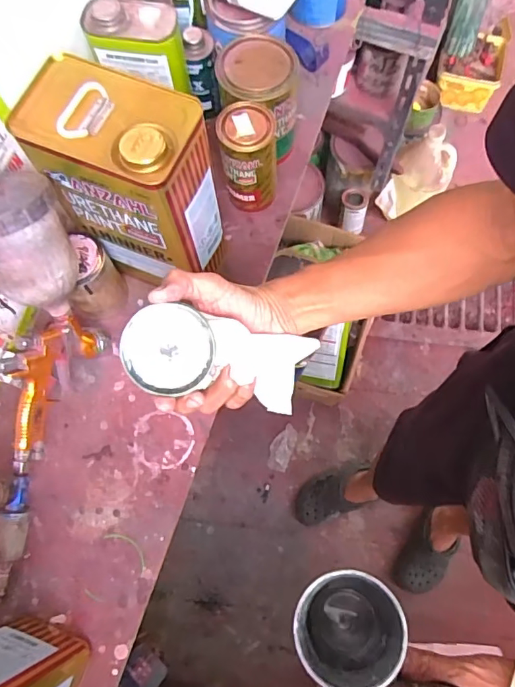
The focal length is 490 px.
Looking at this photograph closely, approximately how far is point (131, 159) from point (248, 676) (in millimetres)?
1243

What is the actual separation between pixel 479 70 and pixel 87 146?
156.1 centimetres

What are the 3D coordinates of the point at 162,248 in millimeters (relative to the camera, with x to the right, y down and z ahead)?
(-107, -105, 570)

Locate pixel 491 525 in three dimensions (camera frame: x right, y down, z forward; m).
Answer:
(0.208, 0.162, 0.413)

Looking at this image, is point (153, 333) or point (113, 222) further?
point (113, 222)

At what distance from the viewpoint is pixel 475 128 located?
1619 millimetres

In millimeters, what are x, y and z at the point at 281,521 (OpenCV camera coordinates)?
(65, 475, 1257)

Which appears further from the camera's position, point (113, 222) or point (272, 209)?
point (272, 209)

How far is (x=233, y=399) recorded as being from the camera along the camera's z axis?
0.446 m

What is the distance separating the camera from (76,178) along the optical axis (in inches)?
19.90

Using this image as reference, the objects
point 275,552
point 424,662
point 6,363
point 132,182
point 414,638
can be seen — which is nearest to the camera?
point 424,662

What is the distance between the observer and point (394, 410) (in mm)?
1312

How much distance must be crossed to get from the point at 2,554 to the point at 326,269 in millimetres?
479

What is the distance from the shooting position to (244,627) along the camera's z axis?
1186 mm

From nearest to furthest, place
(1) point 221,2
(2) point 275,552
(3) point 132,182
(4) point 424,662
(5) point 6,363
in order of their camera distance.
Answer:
(4) point 424,662
(3) point 132,182
(5) point 6,363
(1) point 221,2
(2) point 275,552

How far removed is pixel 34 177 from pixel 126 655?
1.744 feet

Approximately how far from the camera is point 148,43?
617 mm

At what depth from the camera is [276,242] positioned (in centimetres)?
72.7

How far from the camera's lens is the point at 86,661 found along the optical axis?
1.742 feet

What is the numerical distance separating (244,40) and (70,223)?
33.3 cm

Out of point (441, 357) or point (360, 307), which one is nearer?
point (360, 307)

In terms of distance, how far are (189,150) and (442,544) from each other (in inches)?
41.77

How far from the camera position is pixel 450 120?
5.641 ft
